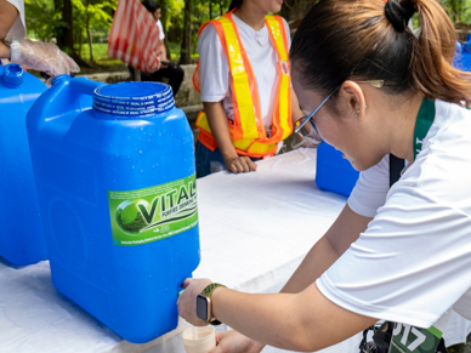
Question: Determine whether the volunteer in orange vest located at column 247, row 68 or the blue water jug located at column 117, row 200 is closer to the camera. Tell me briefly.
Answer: The blue water jug, I think.

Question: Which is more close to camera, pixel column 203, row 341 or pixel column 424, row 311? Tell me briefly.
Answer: Pixel column 424, row 311, it seems.

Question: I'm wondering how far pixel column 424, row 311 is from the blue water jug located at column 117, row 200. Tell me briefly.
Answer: It's about 496 millimeters.

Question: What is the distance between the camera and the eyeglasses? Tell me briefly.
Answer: It's about 1152 millimeters away.

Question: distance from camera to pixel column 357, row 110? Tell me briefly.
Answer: Looks like 1122 millimeters.

